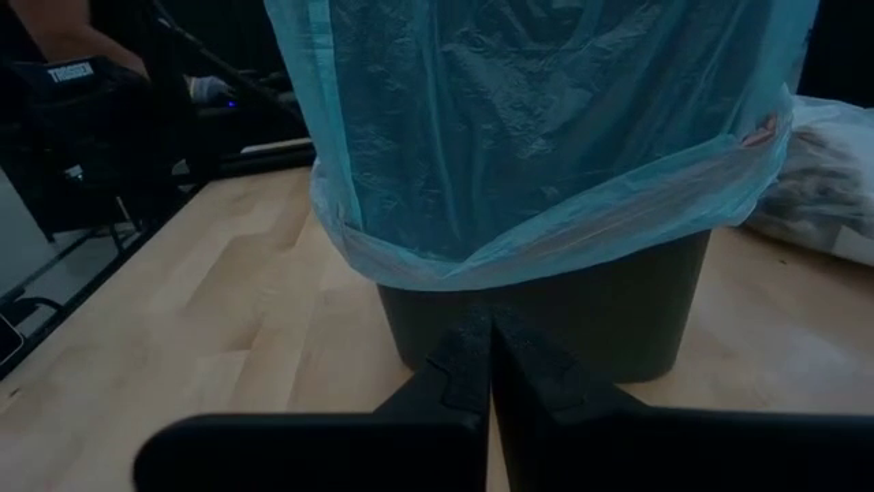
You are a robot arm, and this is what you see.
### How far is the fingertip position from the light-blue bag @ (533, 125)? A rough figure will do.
11 cm away.

